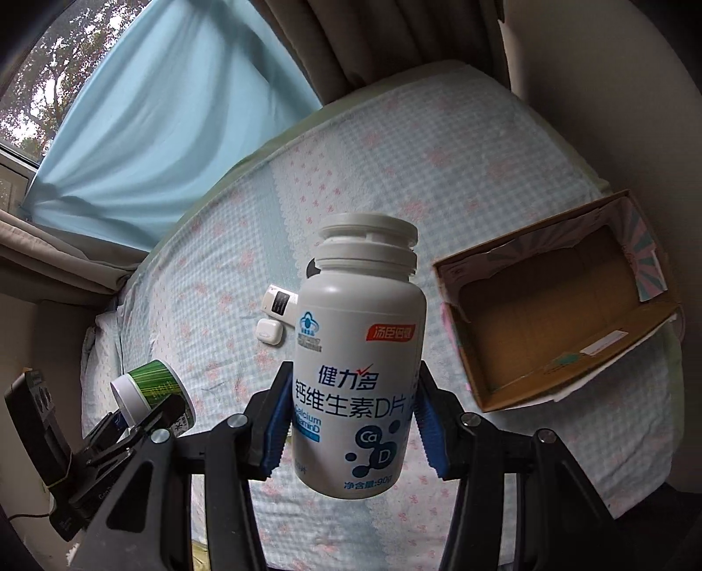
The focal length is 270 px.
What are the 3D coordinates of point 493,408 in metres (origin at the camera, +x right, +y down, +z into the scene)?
(0.125, 0.096, 0.199)

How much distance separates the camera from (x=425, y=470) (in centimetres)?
28.3

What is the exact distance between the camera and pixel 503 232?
1.035 feet

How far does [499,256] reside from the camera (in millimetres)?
263

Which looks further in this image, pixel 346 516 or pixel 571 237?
pixel 346 516

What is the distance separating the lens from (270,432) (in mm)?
68

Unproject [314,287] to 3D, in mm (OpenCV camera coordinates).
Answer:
(-11, -3, 80)

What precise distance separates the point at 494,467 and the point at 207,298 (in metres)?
0.601

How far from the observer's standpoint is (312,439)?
8.2cm

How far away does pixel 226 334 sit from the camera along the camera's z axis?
489 mm

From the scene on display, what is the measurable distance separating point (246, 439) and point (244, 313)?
448mm

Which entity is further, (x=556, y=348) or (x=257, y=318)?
(x=257, y=318)

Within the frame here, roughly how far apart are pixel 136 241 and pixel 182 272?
600 millimetres

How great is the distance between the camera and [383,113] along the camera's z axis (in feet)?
1.449

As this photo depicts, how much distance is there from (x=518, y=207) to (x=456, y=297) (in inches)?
6.71

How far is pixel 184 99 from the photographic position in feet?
1.628

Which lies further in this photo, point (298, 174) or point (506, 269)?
point (298, 174)

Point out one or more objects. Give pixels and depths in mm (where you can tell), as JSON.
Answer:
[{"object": "green jar", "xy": [153, 387]}, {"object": "white calcium tablet bottle", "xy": [358, 364], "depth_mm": 74}, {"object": "empty box", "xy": [561, 307], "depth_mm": 261}]
